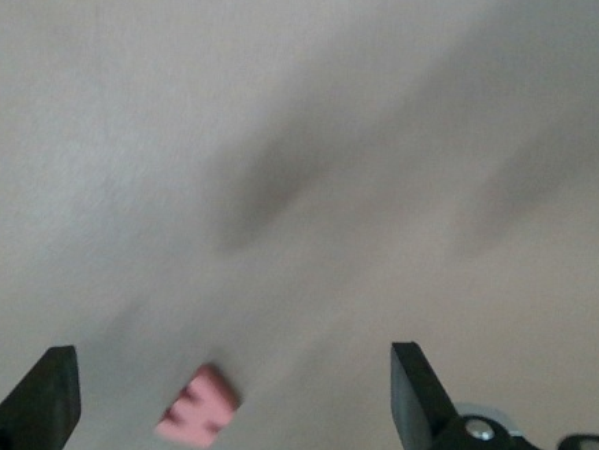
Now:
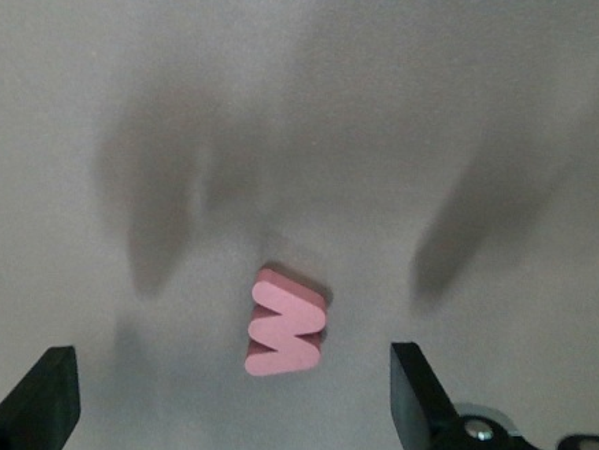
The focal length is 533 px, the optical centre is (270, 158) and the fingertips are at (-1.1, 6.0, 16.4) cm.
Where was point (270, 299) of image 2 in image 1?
[201, 387]
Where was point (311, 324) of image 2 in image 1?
[220, 418]
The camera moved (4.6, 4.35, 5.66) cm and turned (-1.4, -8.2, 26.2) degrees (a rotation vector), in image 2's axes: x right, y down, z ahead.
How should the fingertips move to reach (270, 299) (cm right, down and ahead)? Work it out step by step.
Match in image 1: (201, 387)
Lens distortion: small
With the camera's turn undone = (201, 387) rotated by (1.4, 8.2, -26.2) degrees = (380, 363)
Shift in x = 380 - 270 = 110 px
Pixels from centre = 380 - 270 = 110 px
Depth = (focal length * move right - pixels from centre * move ahead) / shift = (533 * 4.6 - 110 * 5.66) / 110 = (2451.8 - 622.6) / 110 = 1829.2 / 110 = 16.6 cm
Right of the camera = (x - centre x) * depth / focal length = (270 - 270) * 16.6 / 533 = 0.0 cm
Down from the camera = (y - centre y) * depth / focal length = (299 - 158) * 16.6 / 533 = 4.4 cm
From the fingertips = (right, down, depth) - fingertips = (0.0, 4.4, 16.6) - (-1.1, 6.0, 16.4) = (1.1, -1.6, 0.2) cm
Between the fingers? maybe
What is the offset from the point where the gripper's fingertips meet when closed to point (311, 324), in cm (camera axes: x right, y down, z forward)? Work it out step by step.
Match in image 1: (220, 418)
Lens distortion: small
With the camera's turn undone = (220, 418) rotated by (1.4, 8.2, -26.2) degrees = (411, 384)
Shift in x = 411 - 311 = 100 px
Pixels from centre = 411 - 270 = 141 px
Depth = (focal length * move right - pixels from centre * move ahead) / shift = (533 * 4.6 - 141 * 5.66) / 100 = (2451.8 - 798.06) / 100 = 1653.74 / 100 = 16.5 cm
Right of the camera = (x - centre x) * depth / focal length = (311 - 270) * 16.5 / 533 = 1.3 cm
Down from the camera = (y - centre y) * depth / focal length = (324 - 158) * 16.5 / 533 = 5.1 cm
From the fingertips = (right, down, depth) - fingertips = (1.3, 5.1, 16.5) - (-1.1, 6.0, 16.4) = (2.4, -0.9, 0.1) cm
Between the fingers? maybe
